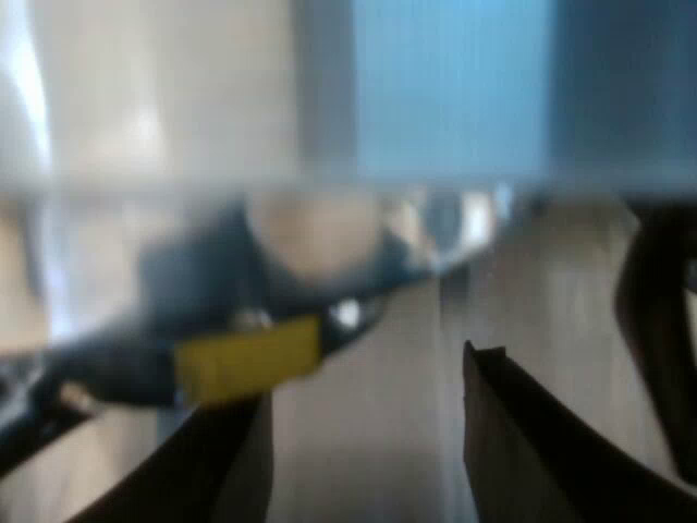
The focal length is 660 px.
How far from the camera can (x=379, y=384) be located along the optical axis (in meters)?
0.235
